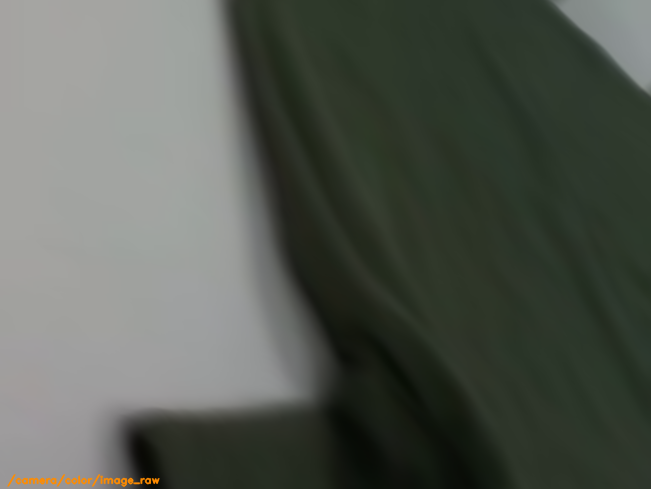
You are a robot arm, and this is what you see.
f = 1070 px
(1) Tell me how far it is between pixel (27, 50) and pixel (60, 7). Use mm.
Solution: 26
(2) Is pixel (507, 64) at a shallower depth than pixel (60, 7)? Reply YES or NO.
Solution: NO
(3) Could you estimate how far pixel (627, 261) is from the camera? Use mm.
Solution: 551
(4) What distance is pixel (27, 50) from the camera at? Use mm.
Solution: 259
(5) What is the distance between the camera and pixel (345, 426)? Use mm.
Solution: 273
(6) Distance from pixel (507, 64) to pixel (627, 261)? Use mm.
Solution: 119
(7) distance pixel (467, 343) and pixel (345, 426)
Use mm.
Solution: 95
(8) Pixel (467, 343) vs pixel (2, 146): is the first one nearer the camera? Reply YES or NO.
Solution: NO
